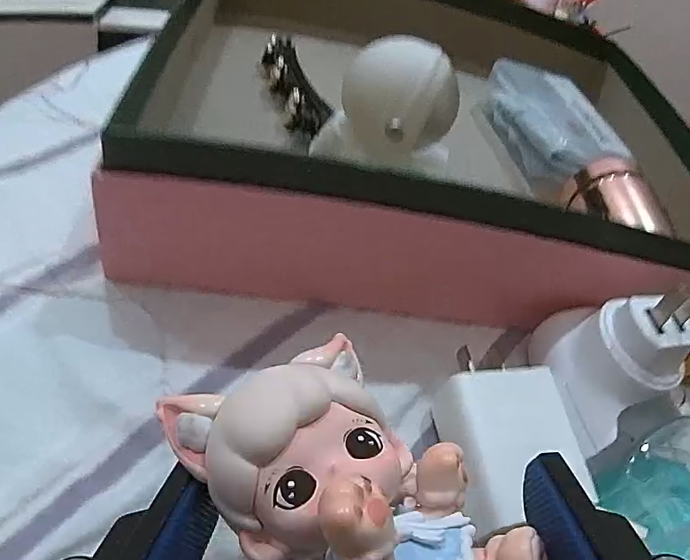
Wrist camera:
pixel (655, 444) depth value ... 16cm
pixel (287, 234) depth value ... 17cm
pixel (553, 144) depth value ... 25cm
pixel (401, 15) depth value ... 33cm
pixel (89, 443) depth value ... 14cm
